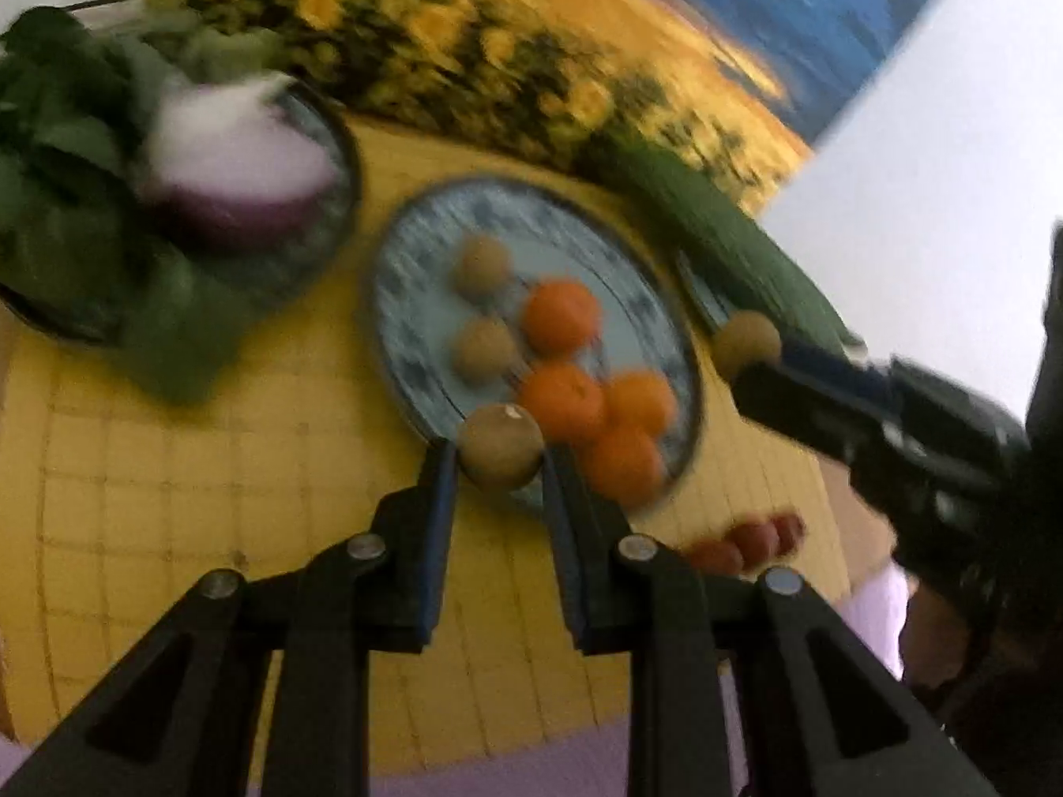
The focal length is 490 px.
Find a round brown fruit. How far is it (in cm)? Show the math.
Location: (498, 441)
Endpoints: (501, 403), (501, 491)
Apparent span = 491 - 403 = 88 px
True span ~ 2.3 cm
Depth = focal length * true span / apparent span = 490 * 2.3 / 88 = 12.8 cm
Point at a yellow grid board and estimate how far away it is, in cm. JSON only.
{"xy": [121, 495], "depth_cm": 11.2}
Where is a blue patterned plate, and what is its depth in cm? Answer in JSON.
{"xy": [551, 238], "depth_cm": 25.8}
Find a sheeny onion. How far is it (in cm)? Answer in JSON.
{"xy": [231, 174], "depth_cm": 12.7}
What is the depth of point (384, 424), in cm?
17.0
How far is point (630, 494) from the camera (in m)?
0.164
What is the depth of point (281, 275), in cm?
16.4
